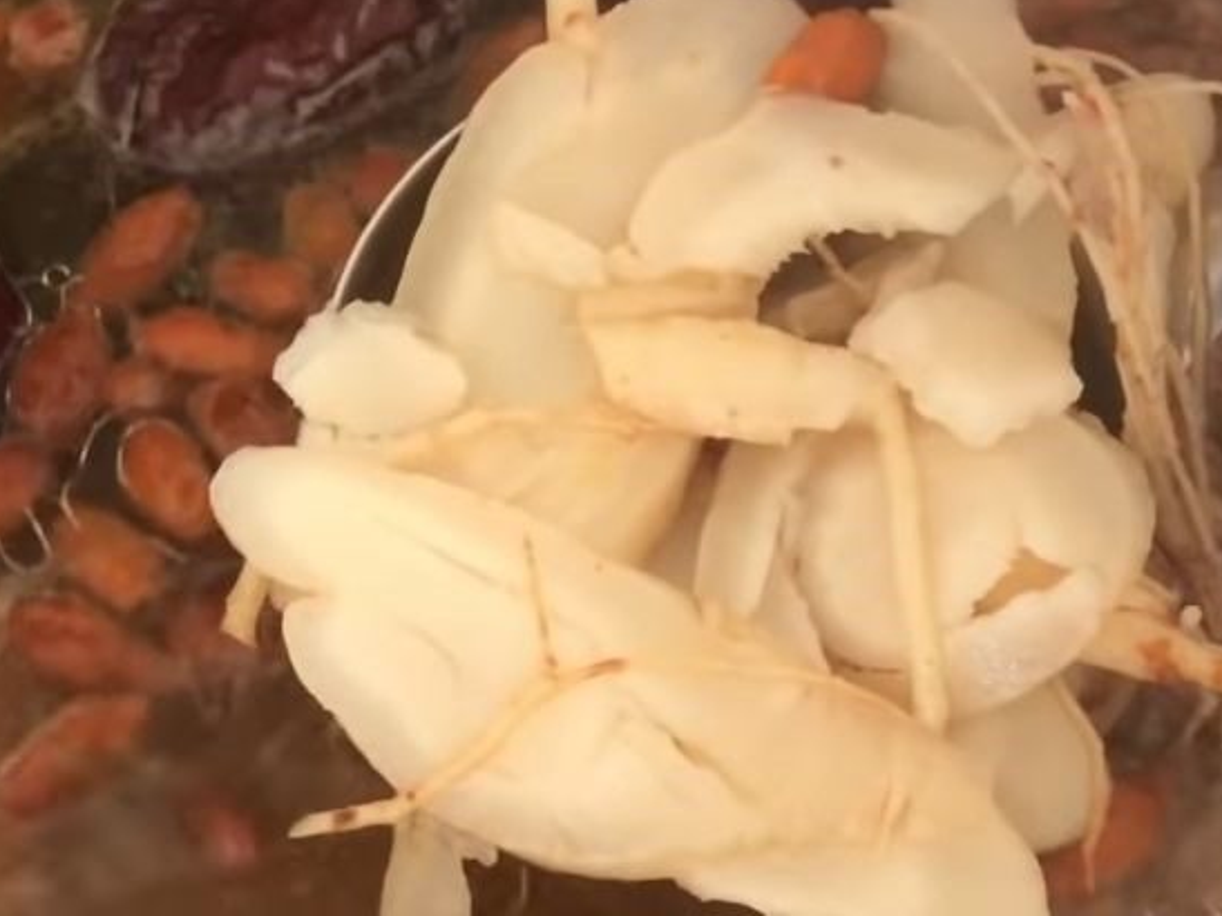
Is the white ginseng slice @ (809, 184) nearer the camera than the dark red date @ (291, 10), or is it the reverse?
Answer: The white ginseng slice
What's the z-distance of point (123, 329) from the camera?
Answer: About 0.317 m
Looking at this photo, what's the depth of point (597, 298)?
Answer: About 0.280 m
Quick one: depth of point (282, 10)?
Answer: About 0.321 m
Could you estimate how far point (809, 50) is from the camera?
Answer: About 0.296 m
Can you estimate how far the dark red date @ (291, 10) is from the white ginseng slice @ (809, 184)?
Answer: About 0.062 m
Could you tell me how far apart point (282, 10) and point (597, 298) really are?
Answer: About 0.054 m
